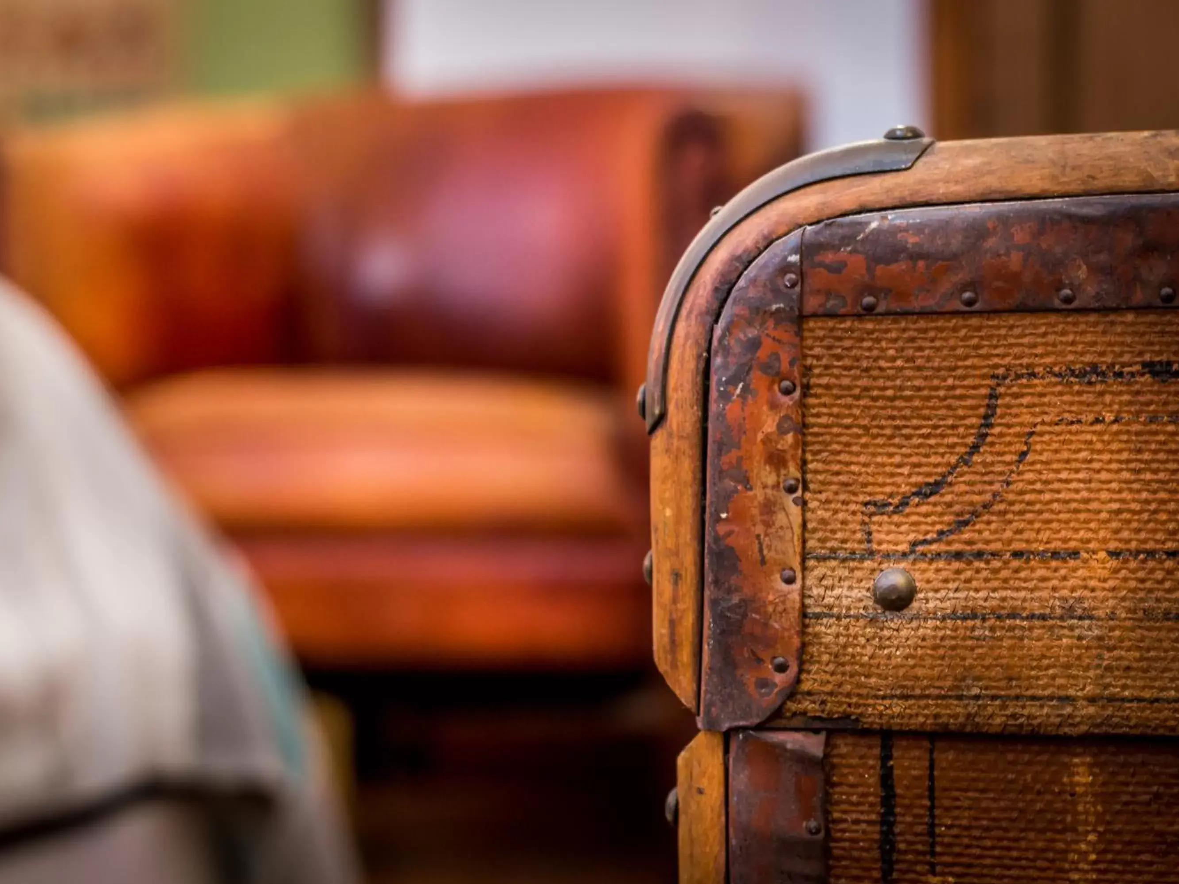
The maximum extent of the armchair backrest at pixel column 381, row 229 is roughly 2.8 feet.
Measured in 3D, the distance from the armchair seat cushion at pixel column 395, row 452 to the armchair backrest at pixel column 381, row 229 is 1.6 feet.
The armchair backrest at pixel column 381, row 229 sits 7.5 feet from the camera.
